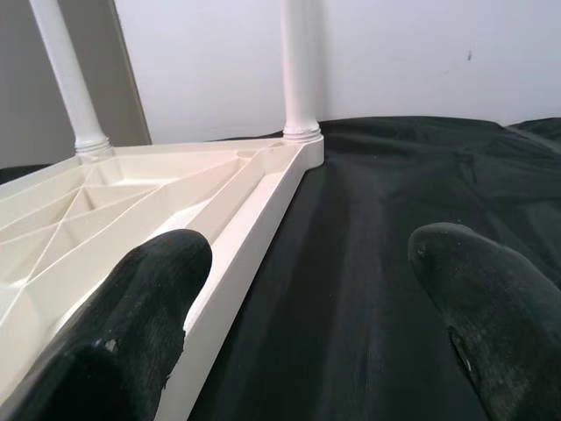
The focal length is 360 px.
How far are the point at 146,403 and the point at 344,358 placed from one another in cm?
12.9

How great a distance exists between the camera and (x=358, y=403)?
152 millimetres

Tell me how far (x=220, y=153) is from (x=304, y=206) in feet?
0.49

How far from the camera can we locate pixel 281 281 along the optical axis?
239 mm

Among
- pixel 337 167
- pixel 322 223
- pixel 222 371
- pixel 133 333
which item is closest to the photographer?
pixel 133 333

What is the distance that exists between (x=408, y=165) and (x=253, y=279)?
0.26 m

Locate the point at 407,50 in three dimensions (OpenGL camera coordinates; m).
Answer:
(0.183, 0.222, -0.509)

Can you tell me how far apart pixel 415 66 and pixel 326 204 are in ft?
0.99

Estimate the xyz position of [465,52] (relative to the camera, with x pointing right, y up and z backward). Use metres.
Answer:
(0.260, 0.215, -0.498)

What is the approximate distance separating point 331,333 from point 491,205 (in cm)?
20.1

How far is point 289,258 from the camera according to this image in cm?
26.5

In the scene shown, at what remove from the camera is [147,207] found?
321 millimetres

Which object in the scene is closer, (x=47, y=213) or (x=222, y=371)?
(x=222, y=371)

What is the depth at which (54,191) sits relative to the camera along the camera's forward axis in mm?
428

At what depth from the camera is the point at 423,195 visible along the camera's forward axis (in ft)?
1.12

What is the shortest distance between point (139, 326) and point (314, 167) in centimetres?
39.8

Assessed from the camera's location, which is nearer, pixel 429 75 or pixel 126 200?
pixel 126 200

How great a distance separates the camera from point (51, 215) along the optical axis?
37.9 centimetres

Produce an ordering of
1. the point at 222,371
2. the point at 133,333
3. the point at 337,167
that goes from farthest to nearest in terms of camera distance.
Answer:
the point at 337,167
the point at 222,371
the point at 133,333

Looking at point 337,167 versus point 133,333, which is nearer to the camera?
point 133,333

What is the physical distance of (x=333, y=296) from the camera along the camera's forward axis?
0.22 metres

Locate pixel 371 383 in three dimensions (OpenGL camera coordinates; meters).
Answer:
(0.041, -0.081, -0.160)

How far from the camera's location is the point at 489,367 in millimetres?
68
